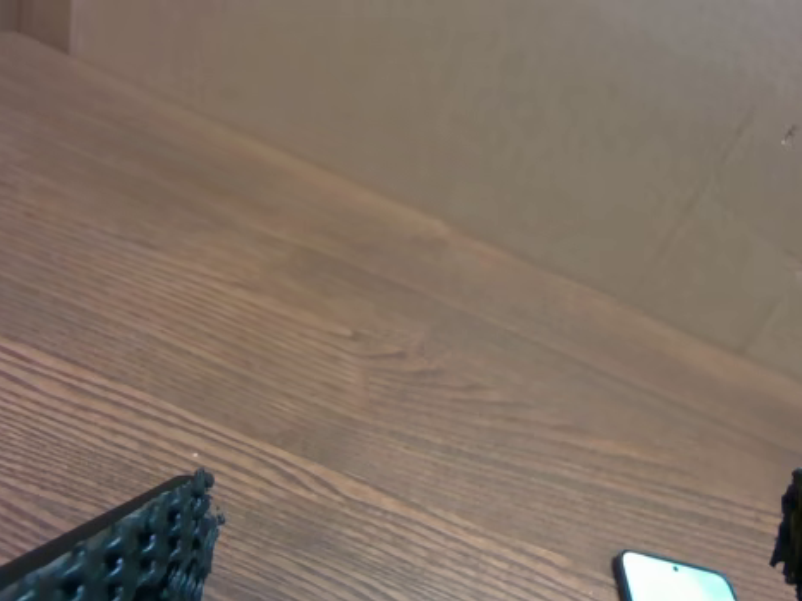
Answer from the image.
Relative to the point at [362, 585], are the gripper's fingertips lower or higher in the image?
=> Higher
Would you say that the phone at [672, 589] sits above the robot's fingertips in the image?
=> No
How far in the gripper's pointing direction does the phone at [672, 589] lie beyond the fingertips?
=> Around 14.0 centimetres
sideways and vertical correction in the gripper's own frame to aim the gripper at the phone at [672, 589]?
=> 10.8 centimetres to the right; 20.6 centimetres down
